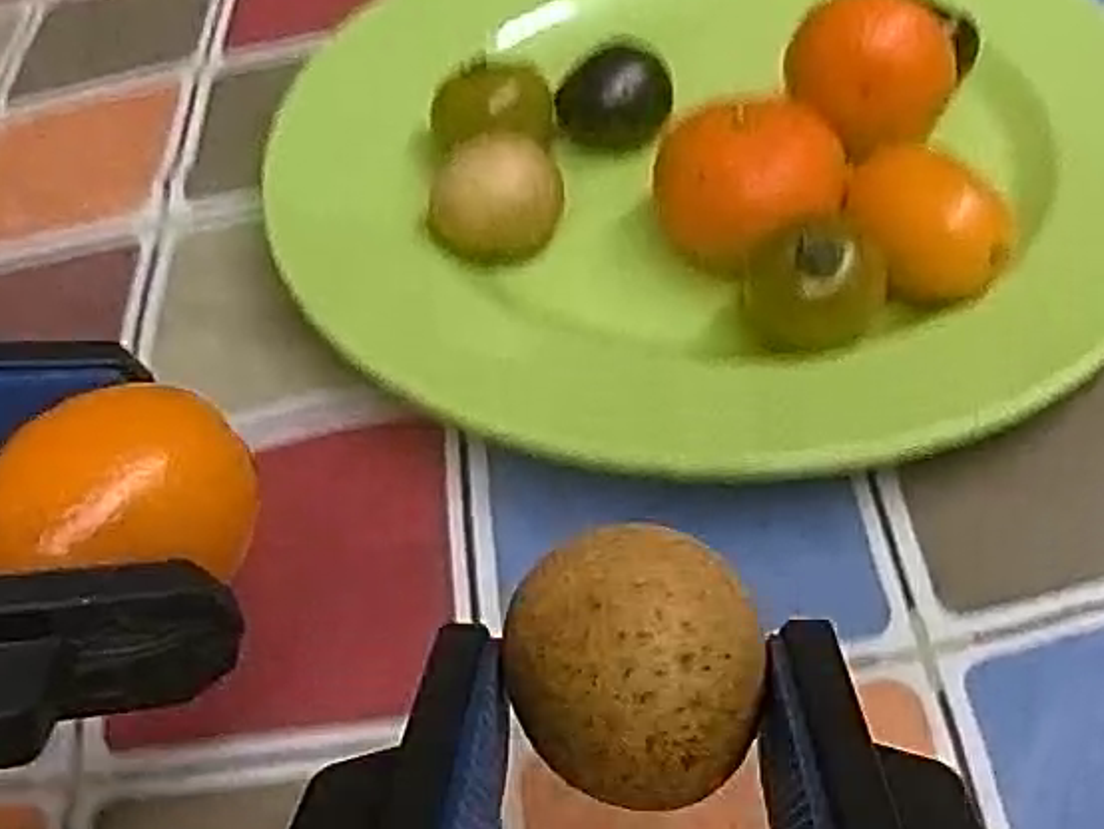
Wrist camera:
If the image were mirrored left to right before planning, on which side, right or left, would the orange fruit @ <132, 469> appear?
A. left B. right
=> B. right
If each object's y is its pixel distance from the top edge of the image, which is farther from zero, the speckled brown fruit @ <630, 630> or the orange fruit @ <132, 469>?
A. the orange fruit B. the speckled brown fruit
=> B. the speckled brown fruit
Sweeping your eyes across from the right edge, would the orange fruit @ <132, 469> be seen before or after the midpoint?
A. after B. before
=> A. after
